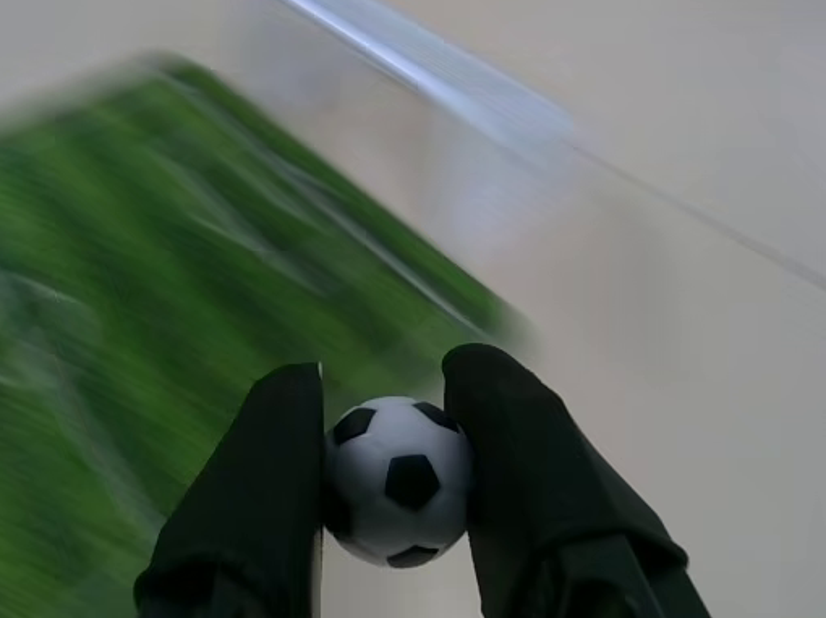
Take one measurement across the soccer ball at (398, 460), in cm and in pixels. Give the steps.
True size ~ 2.1 cm
Edge pixels: (398, 397), (398, 567)
Apparent size = 567 - 397 = 170 px
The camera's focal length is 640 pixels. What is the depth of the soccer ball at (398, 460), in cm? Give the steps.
Depth = focal length * true size / apparent size = 640 * 2.1 / 170 = 7.9 cm
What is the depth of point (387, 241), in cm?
22.1
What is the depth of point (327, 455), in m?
0.081
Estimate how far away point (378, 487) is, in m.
0.076
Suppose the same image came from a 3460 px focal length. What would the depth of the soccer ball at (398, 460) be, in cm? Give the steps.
Depth = focal length * true size / apparent size = 3460 * 2.1 / 170 = 42.7 cm
